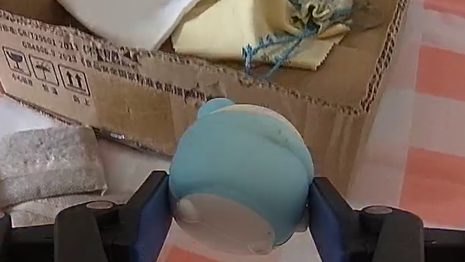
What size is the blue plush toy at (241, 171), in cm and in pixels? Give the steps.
Actual span ≈ 3.8 cm
Opposite edges: (224, 250), (256, 106)
Span in pixels = sqrt((256 - 224)^2 + (250 - 106)^2) = 148 px
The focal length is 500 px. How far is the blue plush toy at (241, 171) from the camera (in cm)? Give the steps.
Depth = focal length * actual span / span in pixels = 500 * 3.8 / 148 = 12.8 cm
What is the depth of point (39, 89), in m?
0.31
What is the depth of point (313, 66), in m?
0.33
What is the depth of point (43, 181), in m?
0.25
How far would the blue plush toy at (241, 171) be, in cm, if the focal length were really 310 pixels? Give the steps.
Depth = focal length * actual span / span in pixels = 310 * 3.8 / 148 = 8.0 cm
